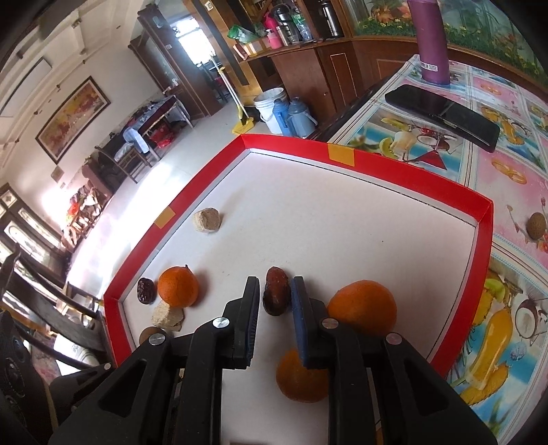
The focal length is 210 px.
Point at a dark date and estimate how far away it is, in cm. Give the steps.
Location: (276, 296)
Opposite edges: (274, 316), (281, 268)
Size in the image = √((281 - 274)² + (316 - 268)²) = 49 px
Actual size ≈ 2.9 cm
Depth = focal length · actual size / size in the image = 210 · 2.9 / 49 = 12.4 cm
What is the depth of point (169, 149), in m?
2.984
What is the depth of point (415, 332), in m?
0.085
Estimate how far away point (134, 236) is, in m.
1.858
